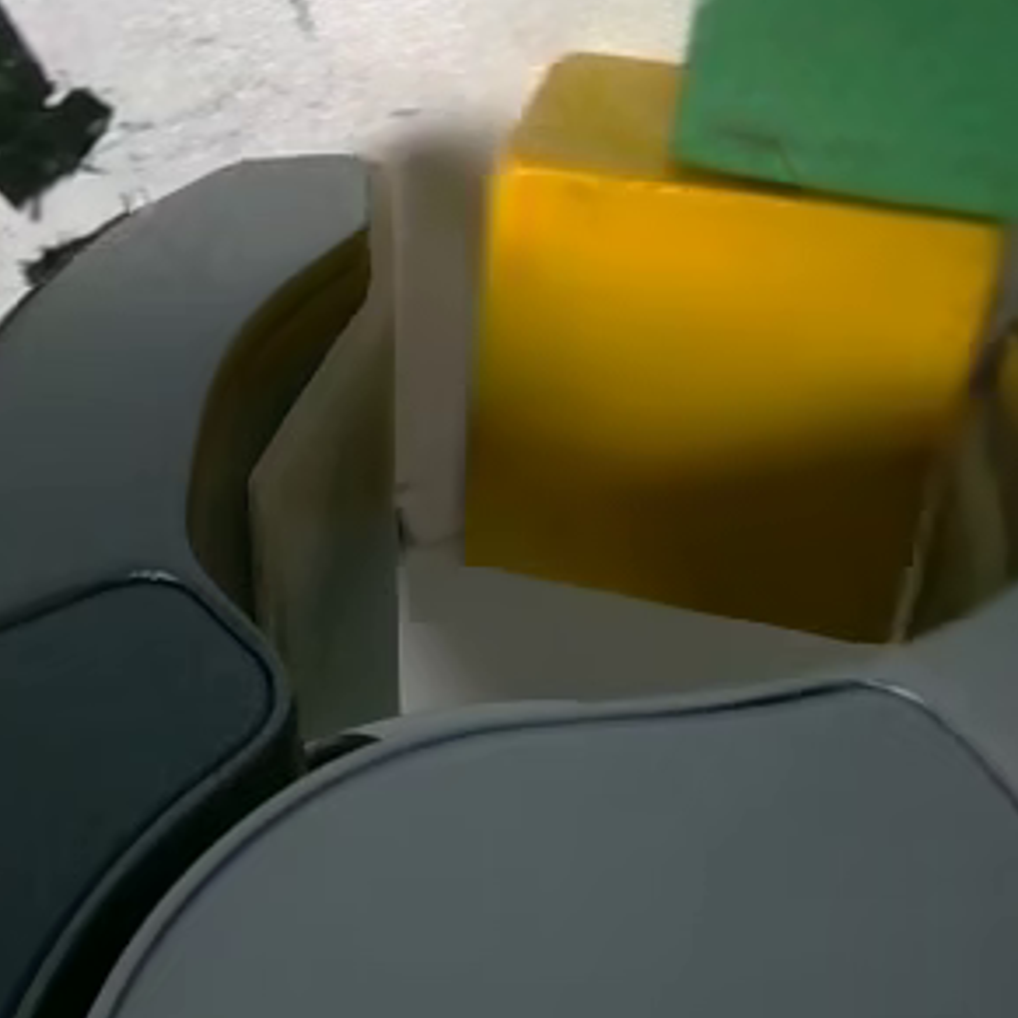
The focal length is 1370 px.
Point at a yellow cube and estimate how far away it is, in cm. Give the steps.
Pixel: (722, 369)
Edge pixels: (483, 295), (962, 398)
Apparent size = sqrt((962 - 483)^2 + (398 - 295)^2) = 490 px
Physical size: about 3.7 cm
Depth = focal length * physical size / apparent size = 1370 * 3.7 / 490 = 10.3 cm
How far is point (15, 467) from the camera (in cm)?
8.6
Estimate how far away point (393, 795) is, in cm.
6.2
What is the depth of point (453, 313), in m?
0.15
